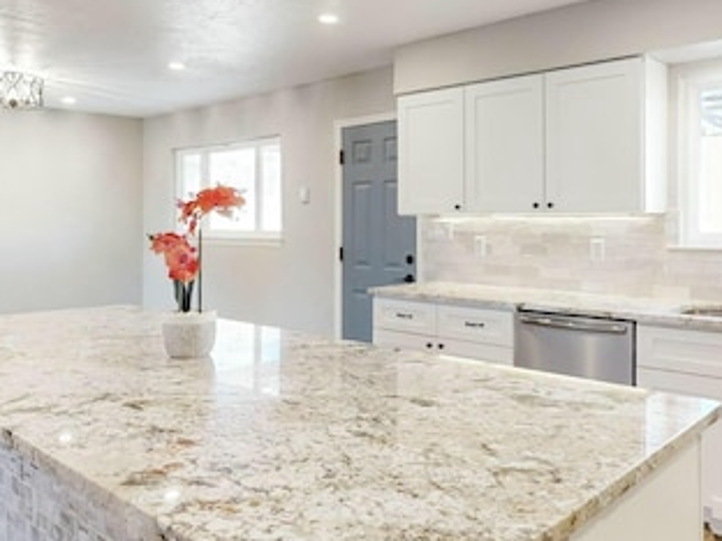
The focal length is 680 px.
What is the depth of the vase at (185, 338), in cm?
190.8
